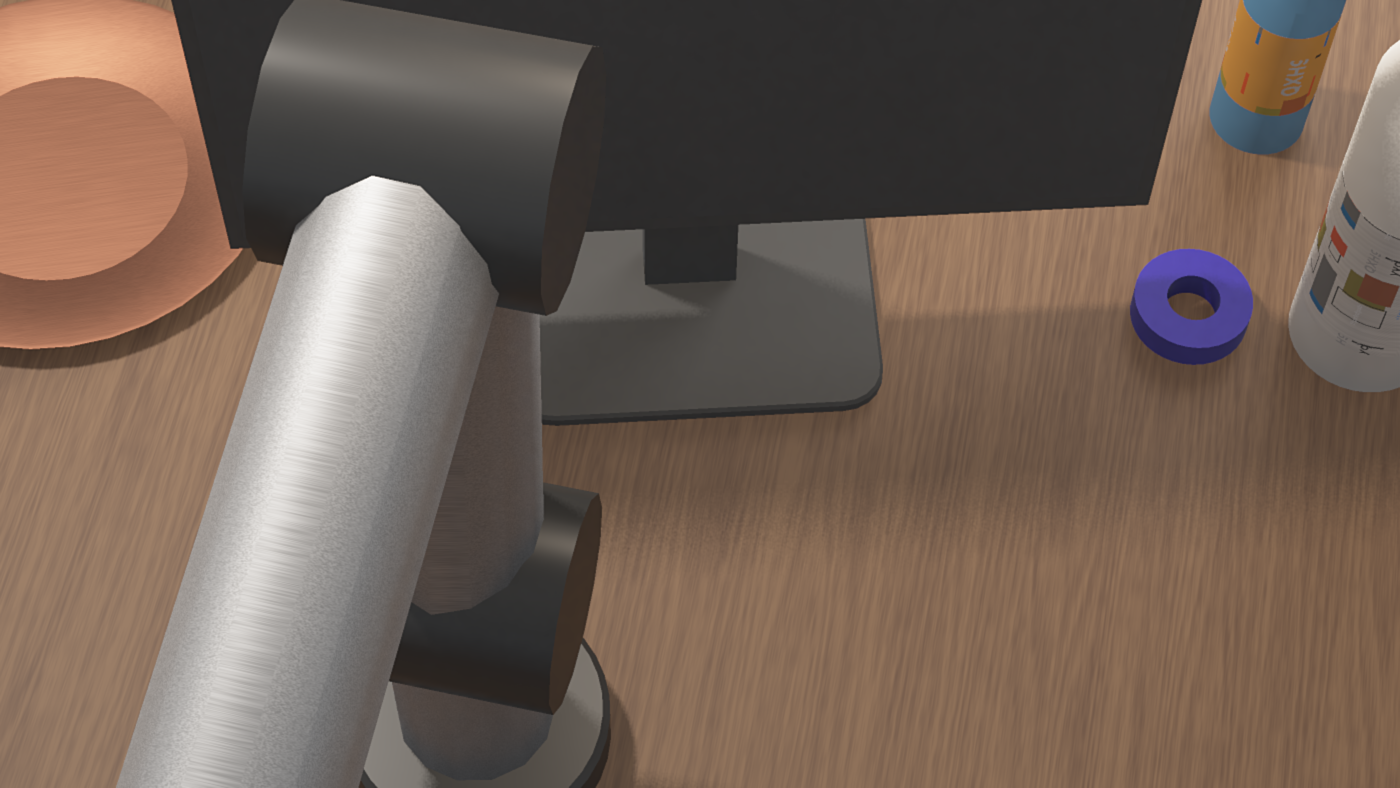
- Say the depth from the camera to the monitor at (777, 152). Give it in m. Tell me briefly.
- 1.52 metres from the camera.
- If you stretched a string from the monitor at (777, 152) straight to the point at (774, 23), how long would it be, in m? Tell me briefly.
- approx 0.11 metres
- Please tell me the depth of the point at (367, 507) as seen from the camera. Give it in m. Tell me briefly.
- About 1.00 metres.
